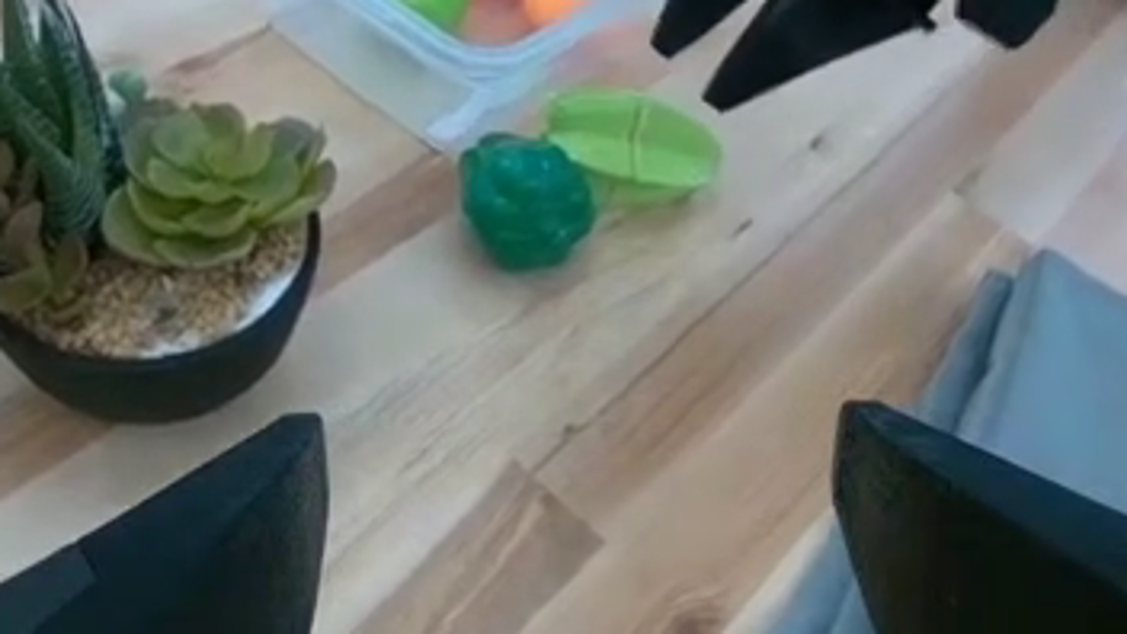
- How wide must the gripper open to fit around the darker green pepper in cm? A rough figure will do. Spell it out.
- Five centimetres.
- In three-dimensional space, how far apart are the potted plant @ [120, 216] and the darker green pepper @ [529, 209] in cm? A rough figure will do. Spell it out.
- Fifteen centimetres.
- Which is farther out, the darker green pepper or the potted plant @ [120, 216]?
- The darker green pepper.
